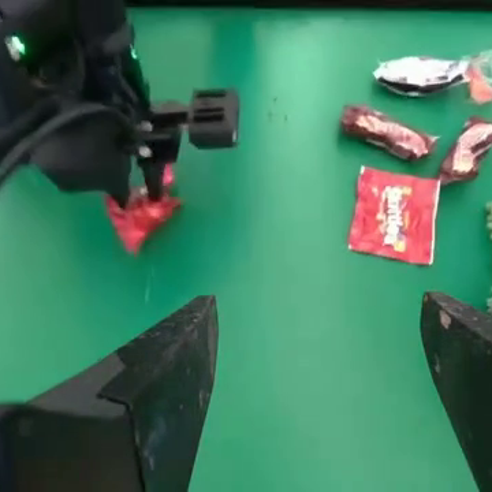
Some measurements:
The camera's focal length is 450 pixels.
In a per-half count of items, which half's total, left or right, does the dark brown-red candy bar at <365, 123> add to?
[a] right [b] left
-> [a]
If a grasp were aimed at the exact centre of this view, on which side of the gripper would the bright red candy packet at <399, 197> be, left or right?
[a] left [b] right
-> [b]
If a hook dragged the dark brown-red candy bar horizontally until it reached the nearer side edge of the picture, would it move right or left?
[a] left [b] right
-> [b]
